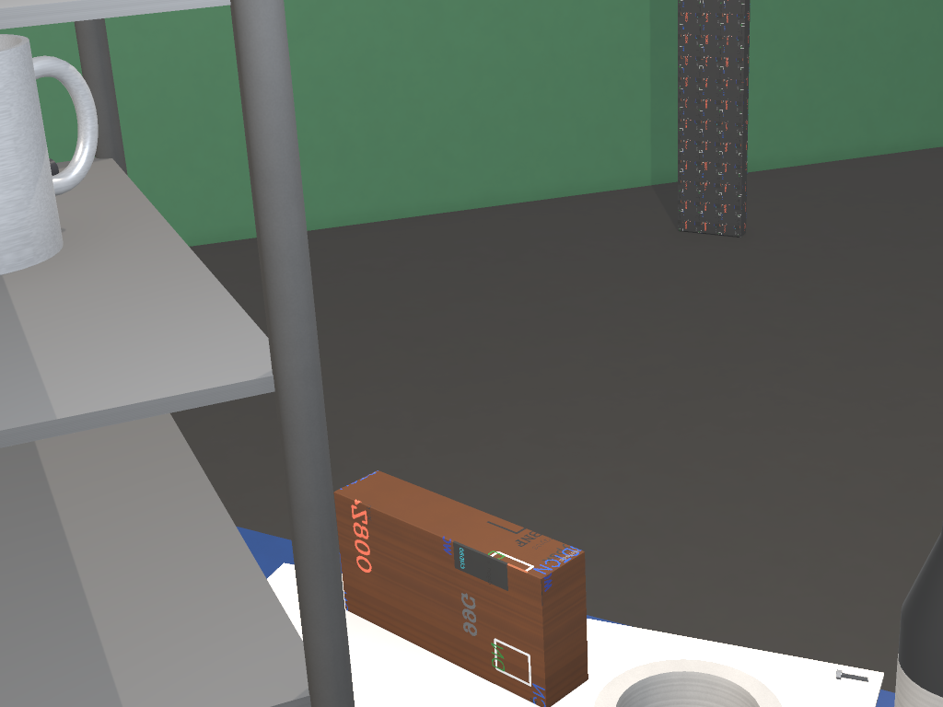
The mug at pixel x=29, y=156 appears at a camera distance of 64.4 cm.
The Euclidean distance from the box at pixel x=465, y=585 to the mug at pixel x=29, y=156 measures 33.6 cm.
Taking depth into account, pixel x=529, y=697 and pixel x=303, y=297 are 37.3 cm apart.
How much farther the box at pixel x=465, y=585 is than pixel x=303, y=297 from the camera: 30.2 cm.
By my estimate, pixel x=593, y=599 is 210.5 cm from the camera.
Looking at pixel x=679, y=46 and pixel x=230, y=521, what sits nearer the lens is pixel x=230, y=521.
Of the two, pixel x=137, y=9 and pixel x=529, y=697, the farther is pixel x=529, y=697.
